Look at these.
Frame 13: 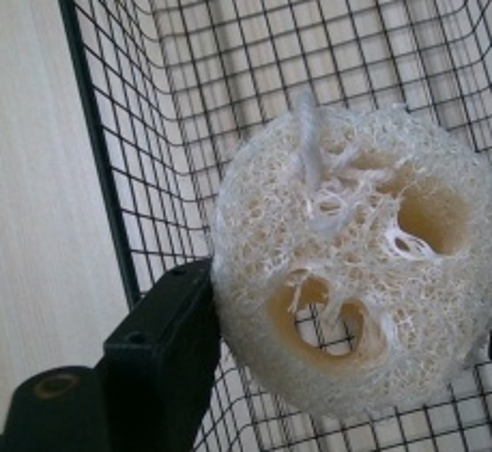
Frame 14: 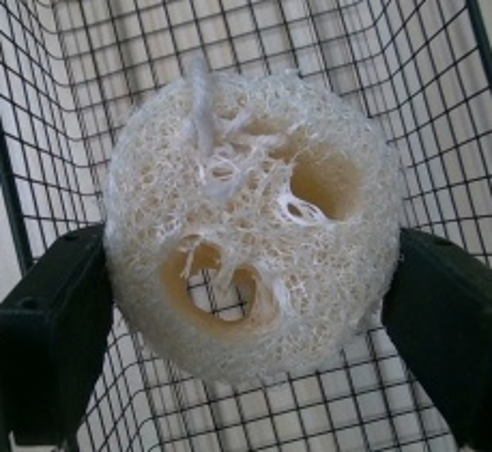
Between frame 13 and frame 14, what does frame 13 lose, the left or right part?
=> right
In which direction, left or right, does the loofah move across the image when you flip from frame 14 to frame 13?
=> right
